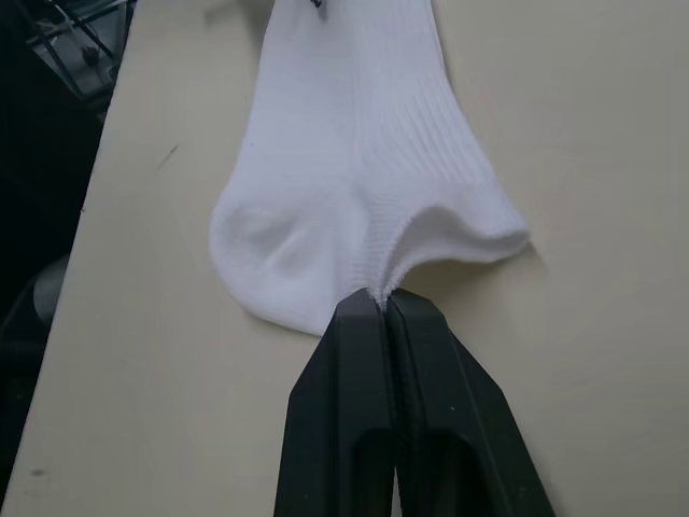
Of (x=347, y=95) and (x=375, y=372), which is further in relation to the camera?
(x=347, y=95)

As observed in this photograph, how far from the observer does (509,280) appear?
11.8 centimetres

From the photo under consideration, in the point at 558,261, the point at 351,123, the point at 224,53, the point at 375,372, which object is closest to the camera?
the point at 375,372

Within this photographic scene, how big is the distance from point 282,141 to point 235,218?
43 mm

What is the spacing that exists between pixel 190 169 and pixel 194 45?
10.8 cm

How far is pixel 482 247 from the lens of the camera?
4.47 inches

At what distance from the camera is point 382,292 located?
9.1 cm

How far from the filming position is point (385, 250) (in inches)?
3.98

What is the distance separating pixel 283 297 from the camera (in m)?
0.126

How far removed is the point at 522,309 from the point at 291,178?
0.289 ft

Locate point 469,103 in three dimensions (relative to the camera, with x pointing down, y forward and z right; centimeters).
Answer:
(-5.9, 16.1, 4.8)

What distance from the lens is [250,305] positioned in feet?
0.430

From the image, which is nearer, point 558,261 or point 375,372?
point 375,372

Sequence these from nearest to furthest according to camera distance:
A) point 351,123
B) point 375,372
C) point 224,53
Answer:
point 375,372, point 351,123, point 224,53

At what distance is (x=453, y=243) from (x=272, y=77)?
13.0 centimetres

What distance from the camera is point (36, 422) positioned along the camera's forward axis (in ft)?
0.473

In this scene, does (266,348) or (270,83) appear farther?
(270,83)

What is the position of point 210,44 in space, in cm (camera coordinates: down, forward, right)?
(-12.6, 24.8, -8.0)

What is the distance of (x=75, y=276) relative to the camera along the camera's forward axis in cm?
17.7

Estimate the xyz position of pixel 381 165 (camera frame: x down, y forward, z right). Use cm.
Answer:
(-3.0, 14.0, 1.2)

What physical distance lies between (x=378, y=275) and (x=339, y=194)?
51 mm

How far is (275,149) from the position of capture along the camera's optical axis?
165 millimetres

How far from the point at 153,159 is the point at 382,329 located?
17.5 cm
